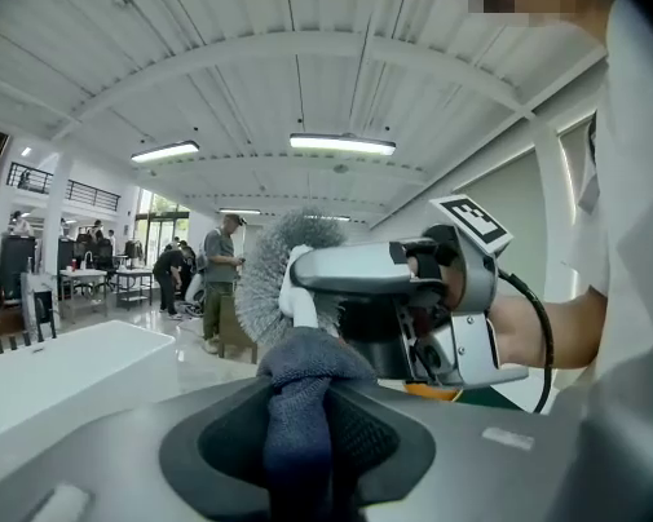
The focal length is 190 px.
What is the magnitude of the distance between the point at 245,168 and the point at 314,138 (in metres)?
1.745

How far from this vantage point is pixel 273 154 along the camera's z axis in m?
2.925

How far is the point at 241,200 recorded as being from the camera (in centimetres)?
463.2

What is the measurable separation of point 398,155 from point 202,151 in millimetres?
3098

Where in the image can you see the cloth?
[300, 417]

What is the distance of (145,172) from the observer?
2.811m

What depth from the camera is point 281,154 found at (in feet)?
9.606

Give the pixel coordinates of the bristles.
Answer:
(270, 274)

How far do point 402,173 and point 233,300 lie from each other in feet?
10.629

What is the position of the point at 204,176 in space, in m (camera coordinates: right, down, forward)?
(-2.480, -1.848, 3.478)

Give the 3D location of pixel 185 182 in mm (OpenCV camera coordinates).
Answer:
(-3151, -1887, 3657)

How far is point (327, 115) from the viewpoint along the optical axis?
2064 mm

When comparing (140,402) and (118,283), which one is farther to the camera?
(118,283)

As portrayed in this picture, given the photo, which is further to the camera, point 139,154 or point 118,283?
point 118,283

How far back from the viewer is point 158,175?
2807mm

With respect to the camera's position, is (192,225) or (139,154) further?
(192,225)

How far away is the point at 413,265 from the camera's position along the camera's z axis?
13.1 cm

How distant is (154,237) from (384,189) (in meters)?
6.041

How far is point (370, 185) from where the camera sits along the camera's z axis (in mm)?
3922
